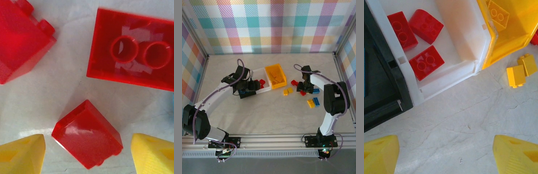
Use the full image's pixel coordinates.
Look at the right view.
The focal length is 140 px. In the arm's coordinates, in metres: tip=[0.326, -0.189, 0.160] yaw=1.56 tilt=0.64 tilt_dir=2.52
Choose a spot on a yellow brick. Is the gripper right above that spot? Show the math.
Yellow brick: pixel (498, 12)
Spot straight below the gripper: (410, 115)
Error right in the image: about 0.151 m
Error up in the image: about 0.179 m
Image right, in the arm's axes = (cos(yaw), sin(yaw)) = (cos(1.56), sin(1.56)) = (0.011, 1.000)
Image up, in the arm's axes = (-sin(yaw), cos(yaw)) = (-1.000, 0.011)
Move = error right * image right + error up * image up = 0.151 * (0.011, 1.000) + 0.179 * (-1.000, 0.011) = (-0.177, 0.153) m
Target = tip + move = (0.326, -0.189) + (-0.177, 0.153) = (0.149, -0.036) m
Length of the move = sqrt((-0.177)^2 + 0.153^2) = 0.234 m
Lined up (within 0.02 m)? 0.234 >= 0.02, so no
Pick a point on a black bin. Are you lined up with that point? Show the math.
Black bin: pixel (397, 91)
Spot straight below the gripper: (410, 115)
Error right in the image: about -0.022 m
Error up in the image: about 0.036 m
Image right, in the arm's axes = (cos(yaw), sin(yaw)) = (cos(1.56), sin(1.56)) = (0.011, 1.000)
Image up, in the arm's axes = (-sin(yaw), cos(yaw)) = (-1.000, 0.011)
Move = error right * image right + error up * image up = -0.022 * (0.011, 1.000) + 0.036 * (-1.000, 0.011) = (-0.036, -0.022) m
Target = tip + move = (0.326, -0.189) + (-0.036, -0.022) = (0.290, -0.211) m
Length of the move = sqrt((-0.036)^2 + (-0.022)^2) = 0.042 m
Lined up (within 0.02 m)? 0.042 >= 0.02, so no
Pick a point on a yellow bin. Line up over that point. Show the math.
Yellow bin: pixel (520, 33)
Spot straight below the gripper: (410, 115)
Error right in the image: about 0.192 m
Error up in the image: about 0.144 m
Image right, in the arm's axes = (cos(yaw), sin(yaw)) = (cos(1.56), sin(1.56)) = (0.011, 1.000)
Image up, in the arm's axes = (-sin(yaw), cos(yaw)) = (-1.000, 0.011)
Move = error right * image right + error up * image up = 0.192 * (0.011, 1.000) + 0.144 * (-1.000, 0.011) = (-0.142, 0.194) m
Target = tip + move = (0.326, -0.189) + (-0.142, 0.194) = (0.184, 0.005) m
Length of the move = sqrt((-0.142)^2 + 0.194^2) = 0.240 m
Lined up before the move (within 0.02 m)? 0.240 >= 0.02, so no
